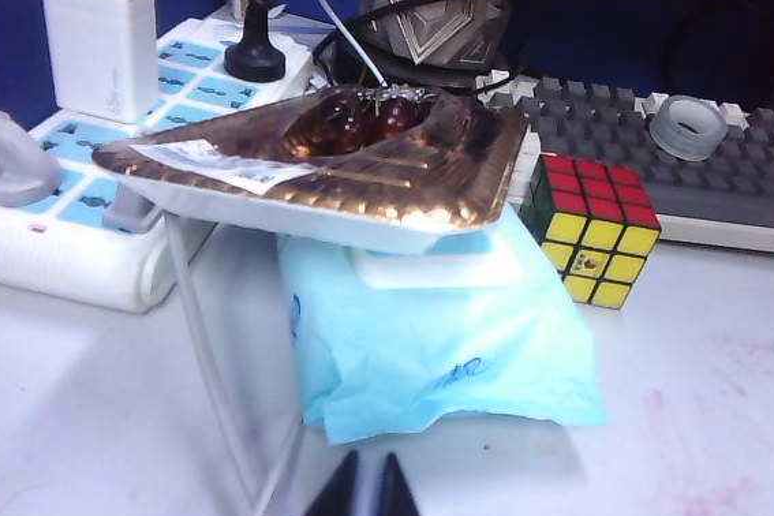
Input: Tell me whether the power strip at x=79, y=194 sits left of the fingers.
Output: Yes.
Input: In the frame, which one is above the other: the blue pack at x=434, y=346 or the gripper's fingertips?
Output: The blue pack at x=434, y=346.
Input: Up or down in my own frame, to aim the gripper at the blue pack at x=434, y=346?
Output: down
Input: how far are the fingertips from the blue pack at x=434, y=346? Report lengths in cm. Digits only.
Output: 13.5
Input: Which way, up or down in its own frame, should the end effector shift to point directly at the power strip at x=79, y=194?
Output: down
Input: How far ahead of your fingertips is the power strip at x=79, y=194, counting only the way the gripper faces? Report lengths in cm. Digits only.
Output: 18.2
